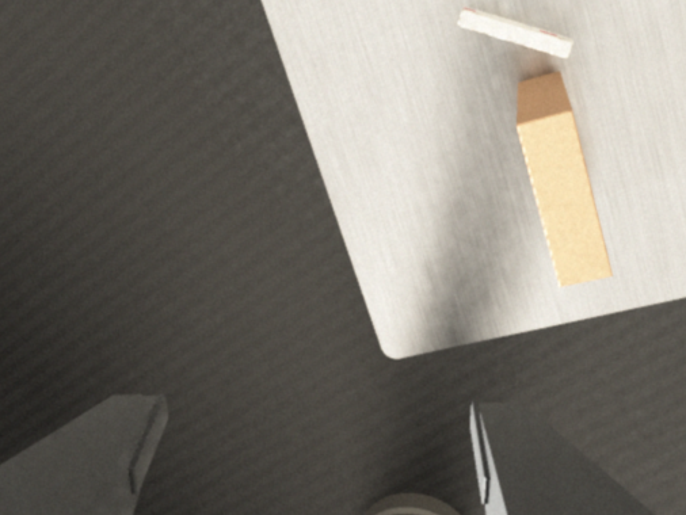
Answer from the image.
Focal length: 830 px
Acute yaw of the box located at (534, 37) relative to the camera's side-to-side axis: 15°
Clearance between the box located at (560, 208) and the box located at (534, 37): 1.1 cm
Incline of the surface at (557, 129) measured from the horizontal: 0°
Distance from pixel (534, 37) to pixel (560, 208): 13.1 cm
